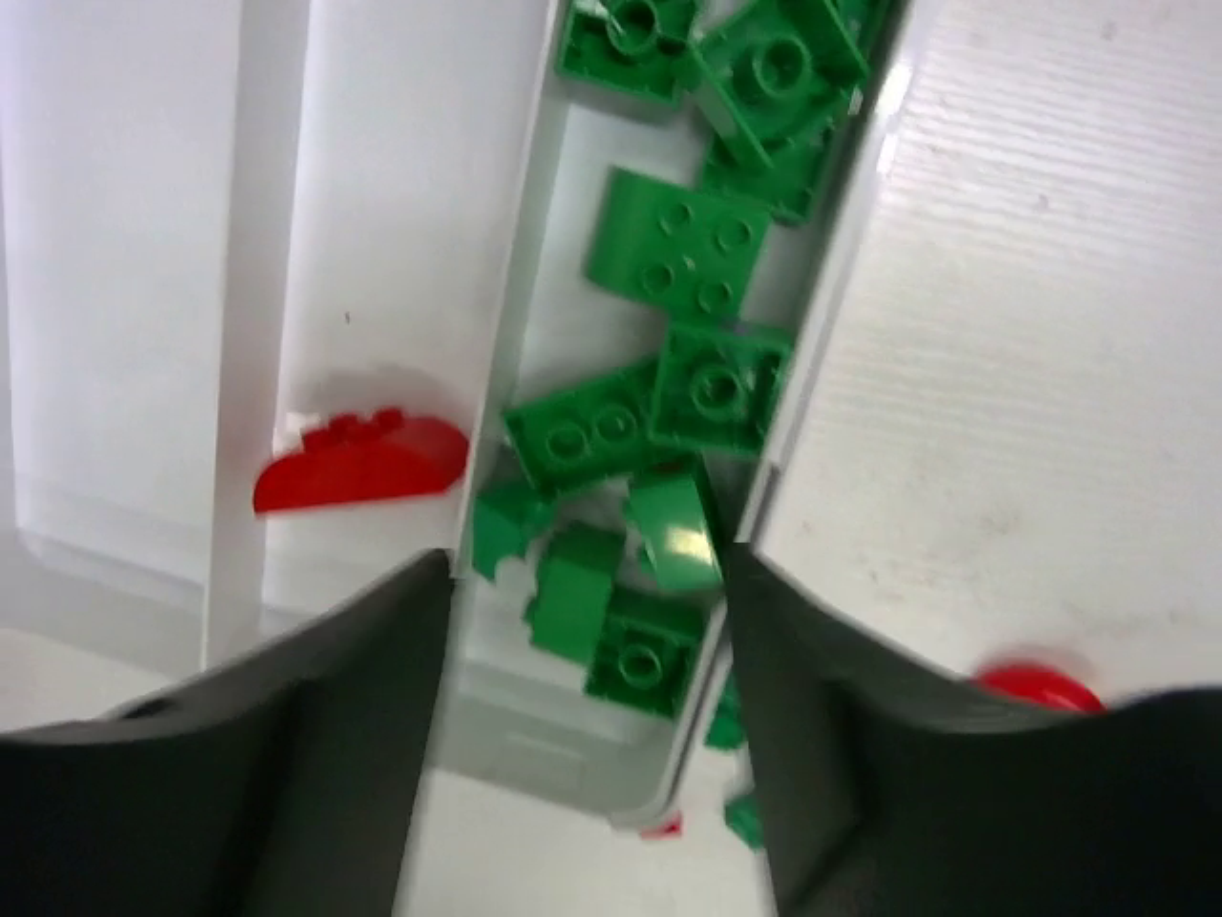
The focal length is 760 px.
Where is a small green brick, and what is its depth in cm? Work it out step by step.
Position in the image: (579, 568)
Opposite edges: (554, 654), (590, 525)
Size in the image = sqrt((590 - 554)^2 + (654 - 525)^2) = 134 px
Actual size: about 4.1 cm
Distance = focal length * actual size / size in the image = 760 * 4.1 / 134 = 23.3 cm
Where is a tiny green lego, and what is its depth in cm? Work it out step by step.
Position in the image: (676, 249)
Opposite edges: (598, 228), (751, 270)
Size in the image = sqrt((751 - 598)^2 + (270 - 228)^2) = 159 px
Actual size: about 4.3 cm
Distance = focal length * actual size / size in the image = 760 * 4.3 / 159 = 20.6 cm
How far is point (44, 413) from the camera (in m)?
0.268
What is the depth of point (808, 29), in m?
0.167
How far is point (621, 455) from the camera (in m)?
0.226
